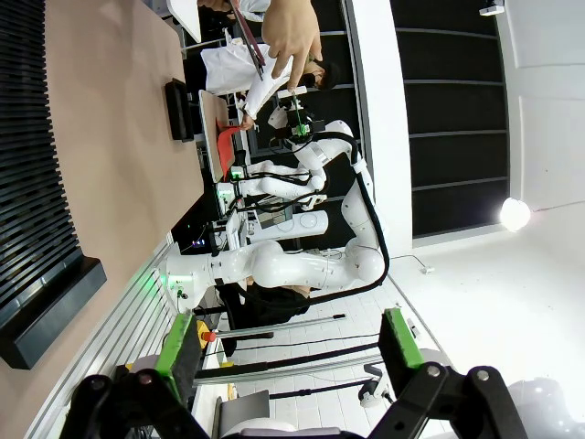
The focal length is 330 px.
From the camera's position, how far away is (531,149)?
463.3cm

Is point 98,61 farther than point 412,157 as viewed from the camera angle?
No

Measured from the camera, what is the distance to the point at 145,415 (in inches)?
3.81

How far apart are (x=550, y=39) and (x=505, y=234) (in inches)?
143.28

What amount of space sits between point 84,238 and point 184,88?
0.716 meters

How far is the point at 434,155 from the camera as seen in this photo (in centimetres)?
522.2

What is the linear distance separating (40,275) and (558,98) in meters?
5.874

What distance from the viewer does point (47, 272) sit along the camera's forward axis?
27.0cm

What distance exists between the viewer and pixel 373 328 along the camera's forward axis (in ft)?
12.858

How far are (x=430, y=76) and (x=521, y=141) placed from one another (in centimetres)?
210.1

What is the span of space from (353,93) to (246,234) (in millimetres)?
3256

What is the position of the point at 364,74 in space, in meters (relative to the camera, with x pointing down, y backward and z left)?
(-2.235, -4.523, -1.075)

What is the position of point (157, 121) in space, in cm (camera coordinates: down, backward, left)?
(-25.6, -74.9, 33.3)

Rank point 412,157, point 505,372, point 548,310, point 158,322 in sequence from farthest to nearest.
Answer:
1. point 412,157
2. point 548,310
3. point 505,372
4. point 158,322

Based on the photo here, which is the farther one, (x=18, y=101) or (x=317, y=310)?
(x=317, y=310)

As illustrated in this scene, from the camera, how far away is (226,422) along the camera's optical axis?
3.485 ft

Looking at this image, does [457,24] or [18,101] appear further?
[457,24]

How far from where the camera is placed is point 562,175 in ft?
13.046

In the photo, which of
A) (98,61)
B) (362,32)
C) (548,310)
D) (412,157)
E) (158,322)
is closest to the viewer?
(98,61)

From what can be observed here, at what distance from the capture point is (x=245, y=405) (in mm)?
1111

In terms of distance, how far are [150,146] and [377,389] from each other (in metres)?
1.228

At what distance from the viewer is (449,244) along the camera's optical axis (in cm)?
549.3

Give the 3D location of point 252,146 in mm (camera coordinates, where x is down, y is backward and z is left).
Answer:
(-1207, -5035, 612)
